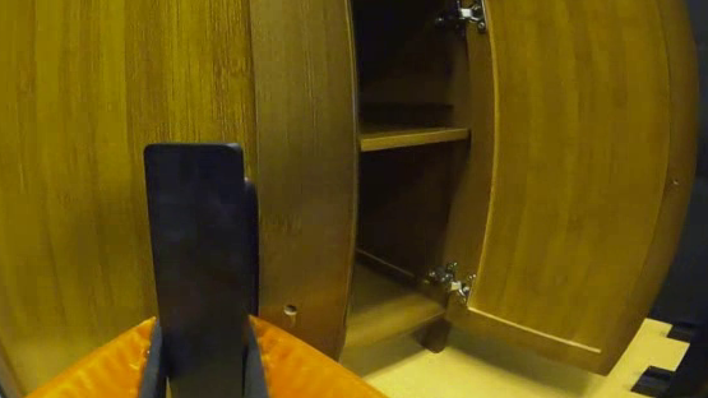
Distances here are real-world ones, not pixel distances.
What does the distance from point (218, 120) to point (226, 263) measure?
0.178 ft

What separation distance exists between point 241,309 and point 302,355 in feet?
0.090

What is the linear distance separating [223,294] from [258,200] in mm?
38

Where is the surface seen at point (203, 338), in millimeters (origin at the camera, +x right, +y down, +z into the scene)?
(-45, 54, 122)

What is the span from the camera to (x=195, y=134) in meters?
0.128

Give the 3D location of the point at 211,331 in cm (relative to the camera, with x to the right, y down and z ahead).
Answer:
(-4.2, 5.0, 12.1)

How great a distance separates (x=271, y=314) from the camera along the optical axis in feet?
0.496

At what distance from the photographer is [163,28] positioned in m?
0.117

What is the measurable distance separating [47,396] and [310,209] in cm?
10.5

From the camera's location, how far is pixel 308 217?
0.141 metres

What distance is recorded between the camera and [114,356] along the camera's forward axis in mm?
104

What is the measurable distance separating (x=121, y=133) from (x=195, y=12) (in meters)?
0.056

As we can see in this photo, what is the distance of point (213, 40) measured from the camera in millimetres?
121

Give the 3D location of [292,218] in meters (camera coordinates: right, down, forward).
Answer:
(-0.021, 0.008, 0.140)

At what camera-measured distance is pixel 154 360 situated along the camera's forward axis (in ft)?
0.356

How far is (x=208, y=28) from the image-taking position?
119mm

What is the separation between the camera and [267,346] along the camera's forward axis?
0.419ft
